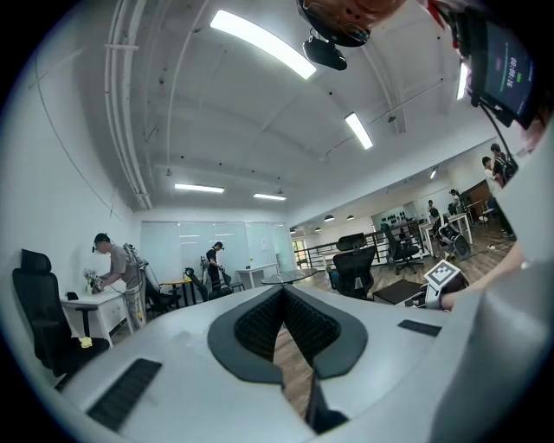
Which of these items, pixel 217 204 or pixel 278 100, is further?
pixel 217 204

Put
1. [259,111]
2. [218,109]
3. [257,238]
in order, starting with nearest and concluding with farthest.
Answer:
[218,109] → [259,111] → [257,238]

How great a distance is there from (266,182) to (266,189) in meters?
0.543

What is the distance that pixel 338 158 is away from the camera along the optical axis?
392.6cm

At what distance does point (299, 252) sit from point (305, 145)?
13.153 feet

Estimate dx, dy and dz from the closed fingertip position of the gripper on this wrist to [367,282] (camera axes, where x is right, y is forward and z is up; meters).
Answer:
(1.074, 1.242, -0.707)

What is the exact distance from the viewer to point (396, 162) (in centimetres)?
265.0

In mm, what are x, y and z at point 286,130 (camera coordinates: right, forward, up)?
(170, 2730, 2158)

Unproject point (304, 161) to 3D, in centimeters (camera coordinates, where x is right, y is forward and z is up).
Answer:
(78.5, 393.7, 192.0)

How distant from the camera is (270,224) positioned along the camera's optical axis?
205.98 inches

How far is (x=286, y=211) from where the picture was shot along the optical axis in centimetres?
603.1

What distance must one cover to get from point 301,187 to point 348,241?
169.73 inches

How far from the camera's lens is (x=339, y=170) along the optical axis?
4000 millimetres

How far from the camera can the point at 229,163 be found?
342.7 cm

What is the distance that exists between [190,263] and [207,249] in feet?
2.050

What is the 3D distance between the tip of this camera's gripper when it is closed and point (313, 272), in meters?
1.613

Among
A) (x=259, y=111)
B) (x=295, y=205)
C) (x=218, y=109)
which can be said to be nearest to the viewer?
(x=218, y=109)

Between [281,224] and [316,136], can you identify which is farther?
[281,224]

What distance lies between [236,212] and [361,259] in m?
4.047

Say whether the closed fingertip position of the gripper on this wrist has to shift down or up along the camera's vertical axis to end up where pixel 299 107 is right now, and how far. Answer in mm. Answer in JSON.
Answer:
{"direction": "up", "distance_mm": 2356}

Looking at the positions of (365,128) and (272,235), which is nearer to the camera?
(365,128)

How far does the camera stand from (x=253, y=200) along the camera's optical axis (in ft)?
16.486

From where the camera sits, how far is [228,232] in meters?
4.062

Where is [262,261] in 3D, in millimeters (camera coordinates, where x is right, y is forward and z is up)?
(-602, 4489, -1441)

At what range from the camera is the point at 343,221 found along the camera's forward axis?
6042 millimetres

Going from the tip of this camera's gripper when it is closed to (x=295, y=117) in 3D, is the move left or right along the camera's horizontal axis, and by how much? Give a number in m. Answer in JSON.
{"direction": "right", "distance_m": 0.334}

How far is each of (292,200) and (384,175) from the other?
3672mm
